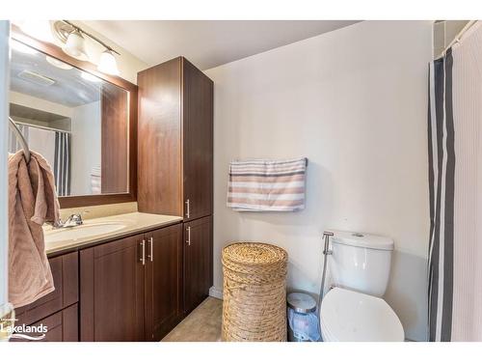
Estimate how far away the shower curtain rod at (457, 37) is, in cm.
92.0
